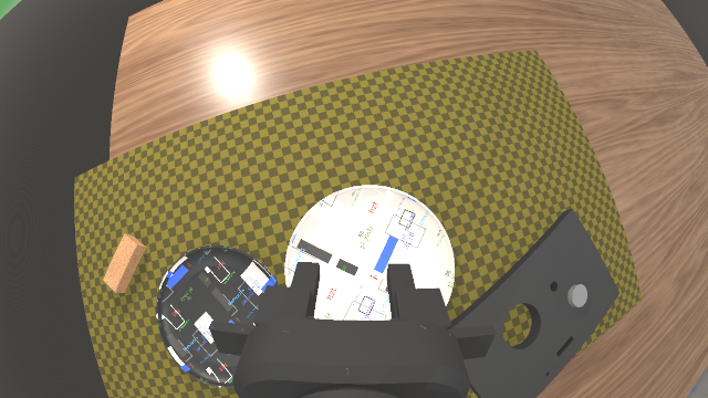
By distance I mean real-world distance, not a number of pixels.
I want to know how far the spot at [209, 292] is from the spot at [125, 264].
approx. 4 inches
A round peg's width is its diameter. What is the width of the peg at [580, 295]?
approx. 1 inch
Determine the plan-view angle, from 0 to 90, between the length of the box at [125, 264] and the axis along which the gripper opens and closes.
approx. 63°
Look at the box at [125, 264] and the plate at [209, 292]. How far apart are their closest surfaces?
approx. 2 inches
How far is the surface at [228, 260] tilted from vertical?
approx. 69°
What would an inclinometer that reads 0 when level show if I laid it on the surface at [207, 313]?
approx. 0°
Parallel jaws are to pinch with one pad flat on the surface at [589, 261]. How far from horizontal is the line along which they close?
approx. 90°
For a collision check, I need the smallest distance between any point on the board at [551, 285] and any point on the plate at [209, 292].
approx. 5 inches
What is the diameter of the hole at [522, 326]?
approx. 2 inches
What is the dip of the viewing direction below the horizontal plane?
approx. 74°
